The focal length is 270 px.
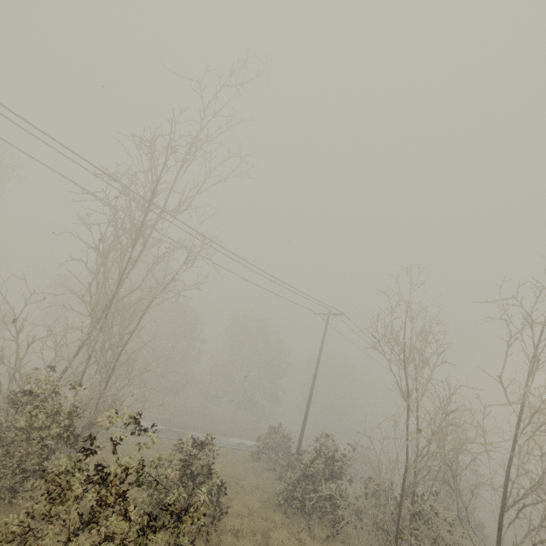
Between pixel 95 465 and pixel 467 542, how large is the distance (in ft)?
28.6

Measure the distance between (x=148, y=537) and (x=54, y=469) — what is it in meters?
1.75

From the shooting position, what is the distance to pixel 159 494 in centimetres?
873

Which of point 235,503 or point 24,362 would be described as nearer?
point 235,503

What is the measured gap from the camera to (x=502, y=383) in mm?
8078

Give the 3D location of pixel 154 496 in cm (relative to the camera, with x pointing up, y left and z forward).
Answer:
(-702, 372, 859)

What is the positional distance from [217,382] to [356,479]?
73.1 ft

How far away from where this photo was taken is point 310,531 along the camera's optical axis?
11.5 metres

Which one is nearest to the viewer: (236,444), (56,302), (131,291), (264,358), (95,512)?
(95,512)

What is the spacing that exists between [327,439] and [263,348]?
20.7 meters

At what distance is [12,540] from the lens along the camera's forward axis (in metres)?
3.80

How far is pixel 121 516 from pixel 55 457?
5722 millimetres

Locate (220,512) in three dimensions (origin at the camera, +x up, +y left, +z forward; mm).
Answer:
(-8375, 1836, 9555)

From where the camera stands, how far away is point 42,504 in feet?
25.2

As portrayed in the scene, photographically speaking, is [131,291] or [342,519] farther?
[342,519]

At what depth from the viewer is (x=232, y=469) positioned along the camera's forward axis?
17109 millimetres

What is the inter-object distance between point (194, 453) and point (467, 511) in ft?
27.2

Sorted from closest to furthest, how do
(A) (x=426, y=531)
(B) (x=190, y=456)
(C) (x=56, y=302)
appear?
(A) (x=426, y=531) → (B) (x=190, y=456) → (C) (x=56, y=302)

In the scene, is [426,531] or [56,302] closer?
[426,531]
